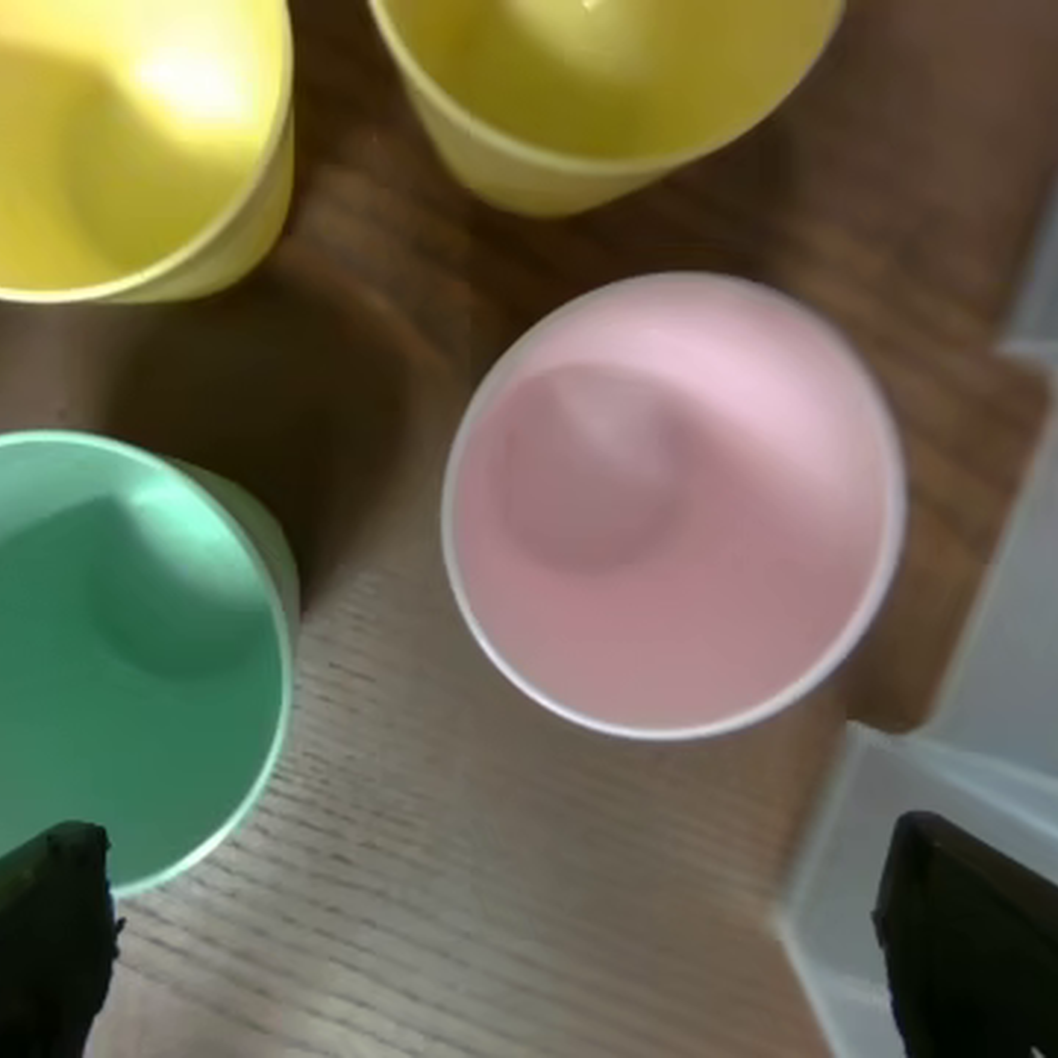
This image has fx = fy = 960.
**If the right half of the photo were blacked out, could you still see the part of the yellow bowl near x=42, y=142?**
Yes

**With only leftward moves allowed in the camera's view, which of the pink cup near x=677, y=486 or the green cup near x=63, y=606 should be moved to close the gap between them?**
The pink cup

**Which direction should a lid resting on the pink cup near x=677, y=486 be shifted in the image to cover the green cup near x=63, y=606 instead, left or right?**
Left

